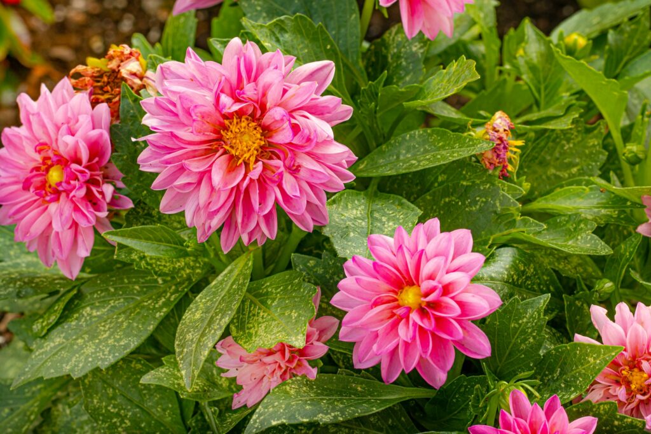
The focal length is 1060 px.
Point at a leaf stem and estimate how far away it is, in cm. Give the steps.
Pixel: (288, 249)
Opposite edges: (274, 273), (299, 228)
Size in the image = sqrt((299 - 274)**2 + (273 - 228)**2) = 51 px
Actual size ~ 2.6 cm
Depth = focal length * actual size / size in the image = 1060 * 2.6 / 51 = 54.0 cm
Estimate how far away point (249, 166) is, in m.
0.454
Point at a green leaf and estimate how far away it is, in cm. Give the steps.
Pixel: (103, 323)
Opposite edges: (14, 382), (197, 276)
Size in the image = sqrt((197 - 14)**2 + (382 - 276)**2) = 211 px
Actual size ~ 10.5 cm
Depth = focal length * actual size / size in the image = 1060 * 10.5 / 211 = 52.7 cm
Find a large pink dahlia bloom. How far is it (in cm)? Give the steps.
Pixel: (245, 141)
Opposite edges: (143, 122), (353, 161)
Size in the image = sqrt((353 - 143)**2 + (161 - 122)**2) = 214 px
Actual size ~ 9.1 cm
Depth = focal length * actual size / size in the image = 1060 * 9.1 / 214 = 45.1 cm
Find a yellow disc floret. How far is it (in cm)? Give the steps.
Pixel: (243, 139)
Opposite edges: (234, 117), (252, 167)
Size in the image = sqrt((252 - 234)**2 + (167 - 117)**2) = 53 px
Actual size ~ 2.3 cm
Depth = focal length * actual size / size in the image = 1060 * 2.3 / 53 = 46.0 cm
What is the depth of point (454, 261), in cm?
43.4
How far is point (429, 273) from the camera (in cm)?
43.1
